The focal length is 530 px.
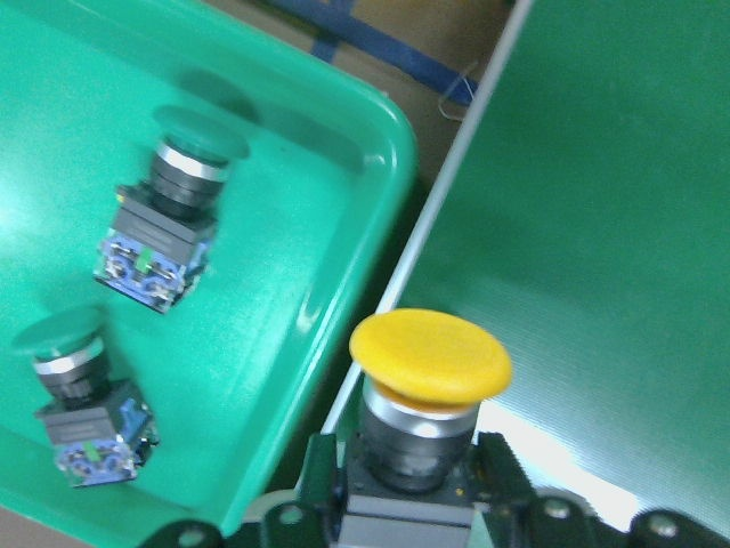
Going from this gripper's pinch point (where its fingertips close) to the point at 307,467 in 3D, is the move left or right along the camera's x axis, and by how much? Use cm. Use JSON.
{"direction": "left", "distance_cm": 2.6}

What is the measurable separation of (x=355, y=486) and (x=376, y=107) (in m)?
0.136

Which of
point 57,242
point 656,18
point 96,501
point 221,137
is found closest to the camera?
point 656,18

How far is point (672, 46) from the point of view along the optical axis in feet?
0.492

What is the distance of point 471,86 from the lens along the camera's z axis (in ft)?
0.721

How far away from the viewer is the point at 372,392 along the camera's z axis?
12.6 centimetres

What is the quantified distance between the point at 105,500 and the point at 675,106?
0.992 ft

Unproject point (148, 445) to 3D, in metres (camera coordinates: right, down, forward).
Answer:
(-0.107, 0.084, 0.260)

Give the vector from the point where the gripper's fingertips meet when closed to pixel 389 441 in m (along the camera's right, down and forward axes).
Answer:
(-0.007, -0.019, -0.038)

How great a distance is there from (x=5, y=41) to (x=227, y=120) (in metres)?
0.099

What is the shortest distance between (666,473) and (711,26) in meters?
0.144

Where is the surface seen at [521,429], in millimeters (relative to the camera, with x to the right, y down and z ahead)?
(54, 54, 185)

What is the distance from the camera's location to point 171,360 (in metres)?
0.259

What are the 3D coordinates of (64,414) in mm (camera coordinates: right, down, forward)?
(-137, 64, 239)

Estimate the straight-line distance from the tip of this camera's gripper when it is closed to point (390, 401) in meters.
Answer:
0.049

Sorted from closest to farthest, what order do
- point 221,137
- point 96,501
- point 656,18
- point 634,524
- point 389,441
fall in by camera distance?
1. point 634,524
2. point 389,441
3. point 656,18
4. point 221,137
5. point 96,501

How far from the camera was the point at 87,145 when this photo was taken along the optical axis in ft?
0.766

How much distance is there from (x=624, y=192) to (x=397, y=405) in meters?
0.099

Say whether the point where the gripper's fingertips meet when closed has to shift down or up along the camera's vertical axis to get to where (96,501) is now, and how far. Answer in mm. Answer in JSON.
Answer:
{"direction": "down", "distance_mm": 59}

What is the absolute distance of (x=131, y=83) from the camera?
22.5cm

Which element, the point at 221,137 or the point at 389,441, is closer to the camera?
the point at 389,441

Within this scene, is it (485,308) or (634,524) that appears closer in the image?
(634,524)

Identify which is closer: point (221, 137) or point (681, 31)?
point (681, 31)

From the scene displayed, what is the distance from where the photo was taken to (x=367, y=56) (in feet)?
0.717

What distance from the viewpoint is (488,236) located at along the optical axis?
16.8 cm

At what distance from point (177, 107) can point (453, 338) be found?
0.146m

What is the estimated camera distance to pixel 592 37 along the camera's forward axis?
0.151 meters
